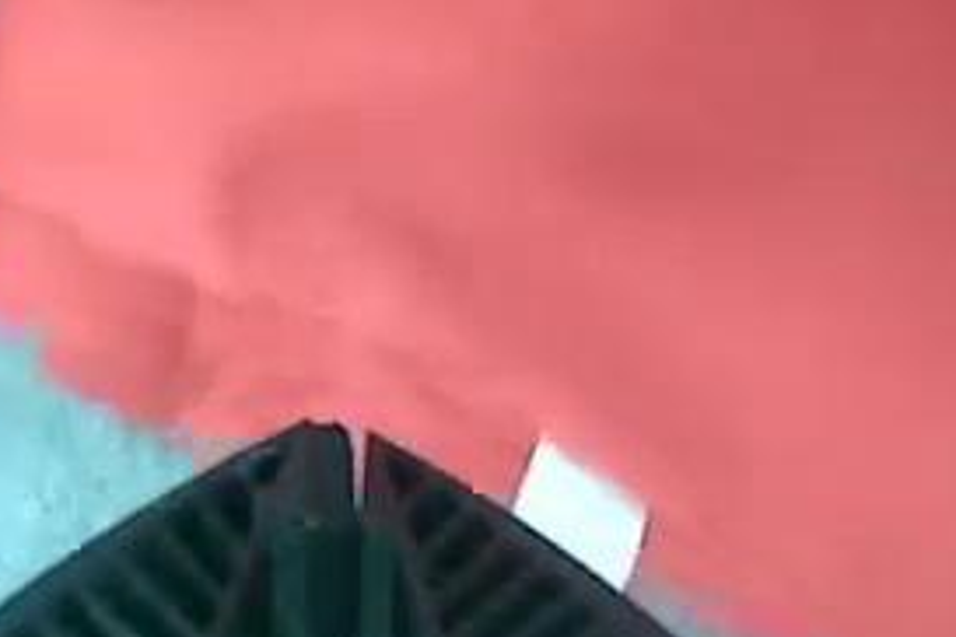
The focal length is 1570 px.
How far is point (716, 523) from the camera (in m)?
0.20
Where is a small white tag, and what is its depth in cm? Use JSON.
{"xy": [593, 519], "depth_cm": 19.8}
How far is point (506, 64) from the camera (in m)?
0.18
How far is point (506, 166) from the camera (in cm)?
18.4
